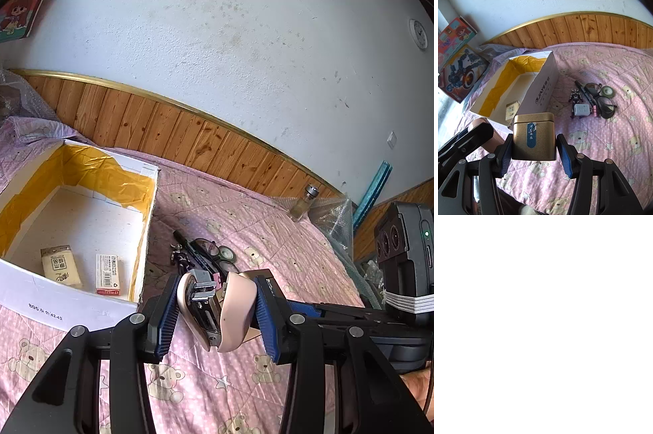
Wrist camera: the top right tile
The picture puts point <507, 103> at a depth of 42.5 cm.
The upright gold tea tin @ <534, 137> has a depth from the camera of 9.9 cm.
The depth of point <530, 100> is 25.3 cm.
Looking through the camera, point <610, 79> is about 33.3 cm away.
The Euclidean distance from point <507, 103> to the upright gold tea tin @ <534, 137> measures 36.5 cm.
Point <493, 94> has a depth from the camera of 38.7 cm.
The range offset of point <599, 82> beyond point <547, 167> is 10.2 cm.
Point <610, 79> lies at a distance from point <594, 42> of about 34.5 cm.
